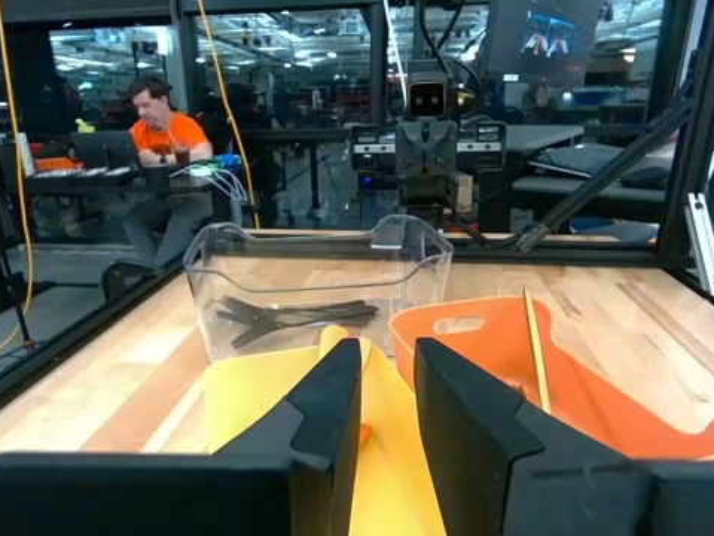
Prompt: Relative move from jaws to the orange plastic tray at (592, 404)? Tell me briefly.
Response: That's 17.6 centimetres right, 15.7 centimetres down and 20.5 centimetres forward.

